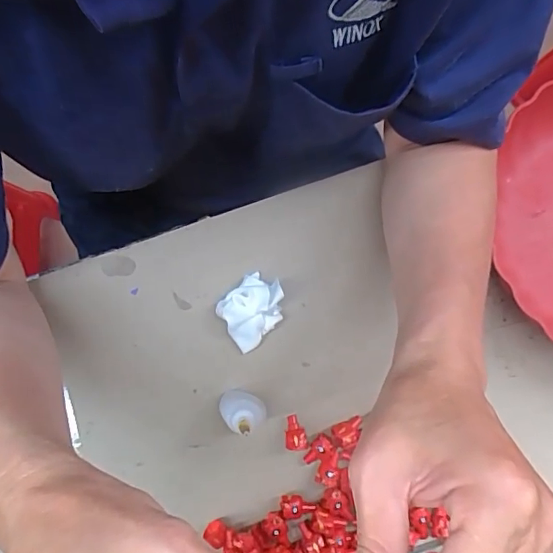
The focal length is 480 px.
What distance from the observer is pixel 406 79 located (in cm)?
27.7

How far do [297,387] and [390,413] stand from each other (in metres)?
0.194

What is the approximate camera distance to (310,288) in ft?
1.325

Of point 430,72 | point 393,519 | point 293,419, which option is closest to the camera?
point 393,519

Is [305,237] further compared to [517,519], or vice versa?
[305,237]

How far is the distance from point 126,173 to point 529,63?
25.8 cm

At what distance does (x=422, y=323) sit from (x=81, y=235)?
40.7 cm

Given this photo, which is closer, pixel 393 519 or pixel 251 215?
pixel 393 519

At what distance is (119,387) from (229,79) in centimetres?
24.3

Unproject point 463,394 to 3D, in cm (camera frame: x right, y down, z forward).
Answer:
(7.6, 4.8, 20.1)

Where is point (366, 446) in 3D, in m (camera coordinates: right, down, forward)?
(0.036, 0.067, 0.195)

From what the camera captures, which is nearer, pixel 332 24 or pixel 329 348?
pixel 332 24

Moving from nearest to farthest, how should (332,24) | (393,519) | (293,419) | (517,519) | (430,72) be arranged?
(517,519), (393,519), (332,24), (430,72), (293,419)

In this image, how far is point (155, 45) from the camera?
22.3cm

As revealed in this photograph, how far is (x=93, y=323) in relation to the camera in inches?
15.08

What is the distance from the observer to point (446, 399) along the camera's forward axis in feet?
0.650

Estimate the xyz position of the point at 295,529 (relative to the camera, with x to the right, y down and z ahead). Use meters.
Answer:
(0.014, 0.189, 0.371)

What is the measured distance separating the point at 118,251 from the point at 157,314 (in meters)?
0.064

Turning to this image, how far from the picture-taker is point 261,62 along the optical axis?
10.35 inches

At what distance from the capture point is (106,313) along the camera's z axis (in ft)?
1.269

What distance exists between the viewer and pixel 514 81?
0.286 meters

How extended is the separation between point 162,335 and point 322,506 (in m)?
0.178

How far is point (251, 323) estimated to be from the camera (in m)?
0.373
